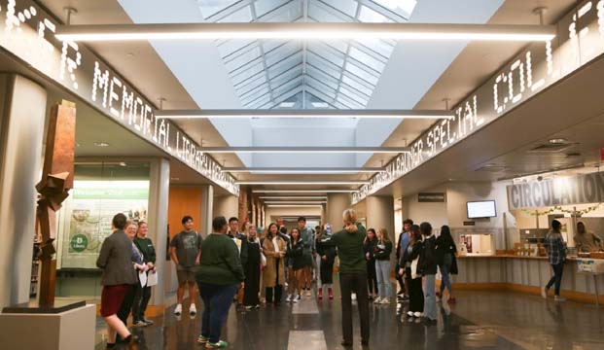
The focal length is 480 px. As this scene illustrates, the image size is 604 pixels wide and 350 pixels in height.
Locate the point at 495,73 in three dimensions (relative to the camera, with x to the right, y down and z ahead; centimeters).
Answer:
(254, -134, 626)

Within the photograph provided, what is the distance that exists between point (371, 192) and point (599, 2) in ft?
41.2

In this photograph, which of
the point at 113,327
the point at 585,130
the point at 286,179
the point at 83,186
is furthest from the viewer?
the point at 286,179

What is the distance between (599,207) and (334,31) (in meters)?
12.0

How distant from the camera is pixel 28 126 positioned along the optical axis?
444 centimetres

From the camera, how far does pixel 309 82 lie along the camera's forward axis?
17422 mm

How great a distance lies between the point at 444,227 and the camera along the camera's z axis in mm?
9180

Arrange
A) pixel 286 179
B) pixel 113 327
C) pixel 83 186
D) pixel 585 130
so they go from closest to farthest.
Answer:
pixel 113 327, pixel 585 130, pixel 83 186, pixel 286 179

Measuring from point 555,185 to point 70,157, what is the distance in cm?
1154

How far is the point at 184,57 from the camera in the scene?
22.5 ft

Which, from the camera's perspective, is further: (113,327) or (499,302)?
(499,302)

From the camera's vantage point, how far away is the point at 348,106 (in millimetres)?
17078

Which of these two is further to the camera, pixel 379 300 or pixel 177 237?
pixel 379 300

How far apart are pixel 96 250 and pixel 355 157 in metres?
9.93

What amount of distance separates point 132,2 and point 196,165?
20.8ft

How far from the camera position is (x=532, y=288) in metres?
11.3

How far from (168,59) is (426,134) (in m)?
5.58

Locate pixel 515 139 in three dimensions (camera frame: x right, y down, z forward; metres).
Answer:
(3.42, -0.57, 7.66)

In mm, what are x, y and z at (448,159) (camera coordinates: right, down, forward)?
(2885, -296, 9359)

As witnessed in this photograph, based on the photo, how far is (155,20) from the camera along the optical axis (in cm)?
549

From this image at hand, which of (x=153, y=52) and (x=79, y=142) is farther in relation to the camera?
(x=79, y=142)

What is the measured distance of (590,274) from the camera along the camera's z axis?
31.0 ft

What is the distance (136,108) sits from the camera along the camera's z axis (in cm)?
691
